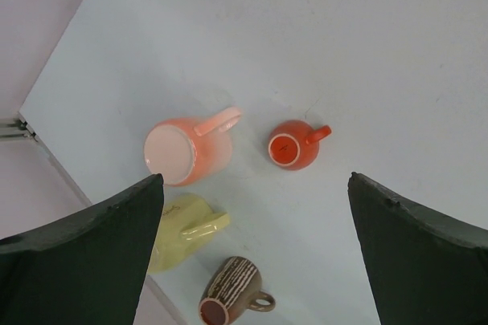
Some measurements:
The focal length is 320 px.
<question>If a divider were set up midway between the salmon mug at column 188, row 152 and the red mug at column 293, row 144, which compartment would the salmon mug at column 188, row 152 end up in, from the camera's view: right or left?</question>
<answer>Left.</answer>
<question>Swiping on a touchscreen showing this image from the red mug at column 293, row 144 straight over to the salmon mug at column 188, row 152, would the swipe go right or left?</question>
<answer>Left.</answer>
